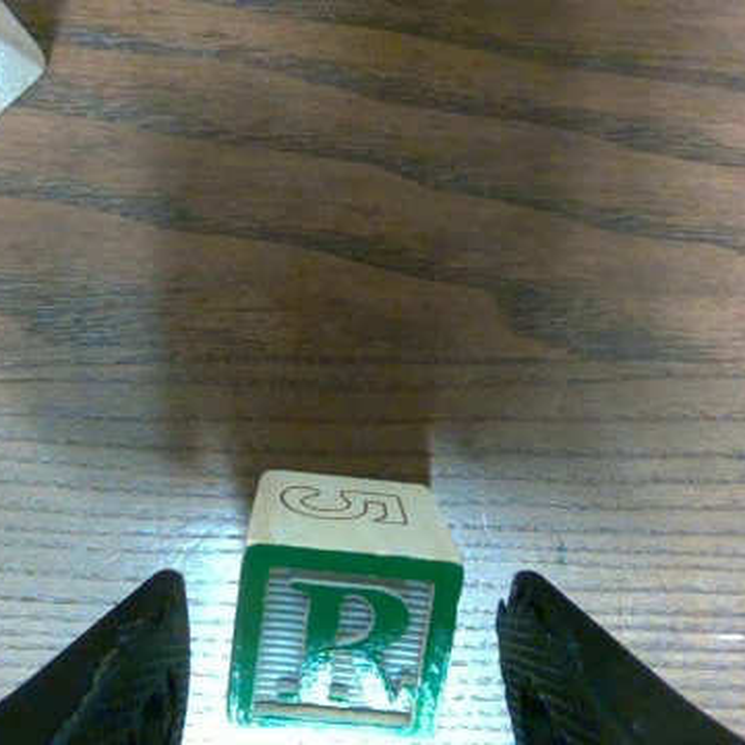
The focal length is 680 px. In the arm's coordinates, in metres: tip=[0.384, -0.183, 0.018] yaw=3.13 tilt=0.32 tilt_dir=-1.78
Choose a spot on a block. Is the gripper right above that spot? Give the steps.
Block: at (350, 582)
Going straight down, the gripper lands at: (333, 611)
Gap right in the picture ≈ 0.002 m
Gap up in the picture ≈ 0.007 m
Picture right, in the arm's axes = (cos(yaw), sin(yaw)) = (cos(3.13), sin(3.13)) = (-1.000, 0.012)
Picture up, in the arm's axes = (-sin(yaw), cos(yaw)) = (-0.012, -1.000)
Move = gap right × picture right + gap up × picture up = 0.002 × (-1.000, 0.012) + 0.007 × (-0.012, -1.000) = (-0.002, -0.007) m
New position = tip + move = (0.384, -0.183) + (-0.002, -0.007) = (0.382, -0.190) m
Length of the move = √((-0.002)² + (-0.007)²) = 0.007 m
Lined up (within 0.02 m)? 0.007 < 0.02, so yes
